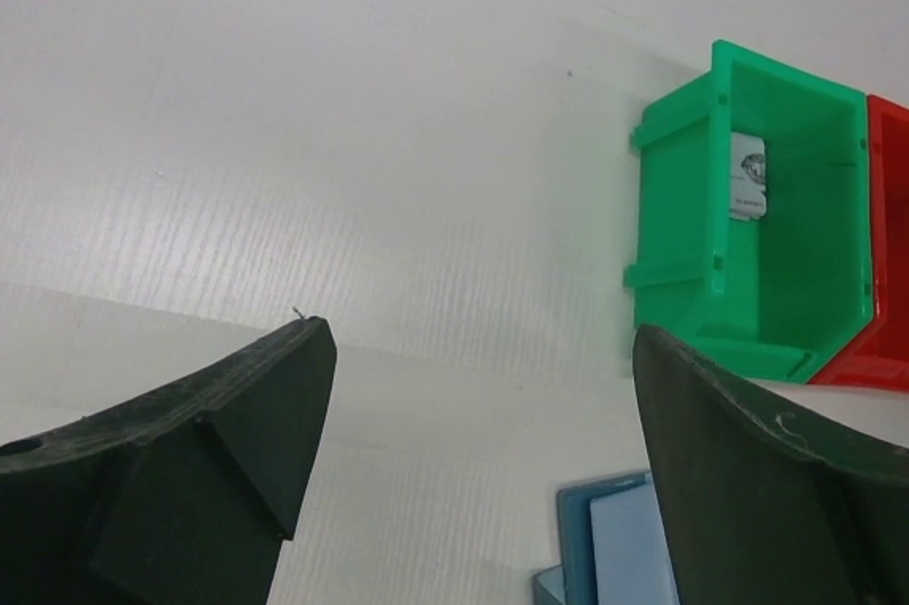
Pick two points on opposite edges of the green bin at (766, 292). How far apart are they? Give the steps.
Physical size: about 13.1 cm
Edges: (642, 205), (868, 218)
Apparent size = sqrt((868 - 642)^2 + (218 - 205)^2) = 226 px
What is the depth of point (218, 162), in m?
0.30
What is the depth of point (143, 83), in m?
0.29
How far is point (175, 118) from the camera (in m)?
0.29
